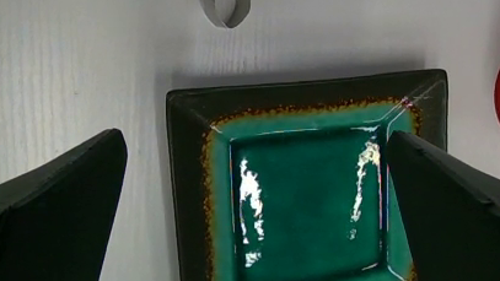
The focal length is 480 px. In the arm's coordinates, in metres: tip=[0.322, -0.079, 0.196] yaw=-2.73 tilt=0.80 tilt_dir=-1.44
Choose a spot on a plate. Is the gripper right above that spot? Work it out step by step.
Plate: pixel (295, 259)
Where the gripper would land: (187, 79)
Gap right in the picture ≈ 0.078 m
Gap up in the picture ≈ -0.136 m
Picture right, in the arm's axes = (cos(yaw), sin(yaw)) = (cos(-2.73), sin(-2.73)) = (-0.916, -0.400)
Picture up, in the arm's axes = (-sin(yaw), cos(yaw)) = (0.400, -0.916)
Move = gap right × picture right + gap up × picture up = 0.078 × (-0.916, -0.400) + (-0.136) × (0.400, -0.916) = (-0.126, 0.093) m
New position = tip + move = (0.322, -0.079) + (-0.126, 0.093) = (0.196, 0.014) m
Length of the move = √((-0.126)² + 0.093²) = 0.157 m
Lined up (within 0.02 m)? 0.157 ≥ 0.02, so no
